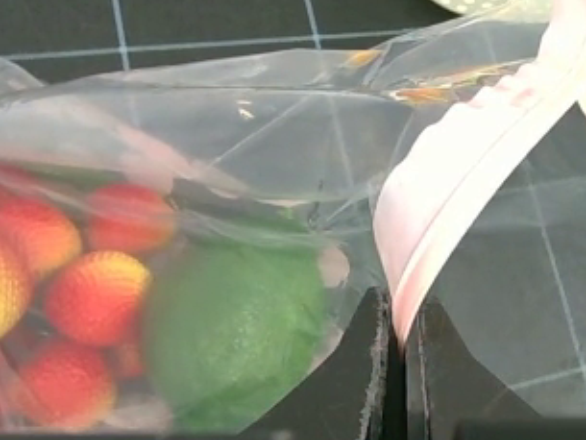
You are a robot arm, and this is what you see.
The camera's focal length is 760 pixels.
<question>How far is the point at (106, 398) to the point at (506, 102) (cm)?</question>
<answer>25.9 centimetres</answer>
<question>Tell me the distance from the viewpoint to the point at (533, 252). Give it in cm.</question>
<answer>41.8 centimetres</answer>
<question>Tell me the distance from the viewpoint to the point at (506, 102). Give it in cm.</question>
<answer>14.1 centimetres</answer>
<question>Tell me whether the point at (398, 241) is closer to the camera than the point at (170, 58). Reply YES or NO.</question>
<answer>YES</answer>
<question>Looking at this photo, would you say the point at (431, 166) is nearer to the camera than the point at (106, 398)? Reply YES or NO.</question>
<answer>YES</answer>
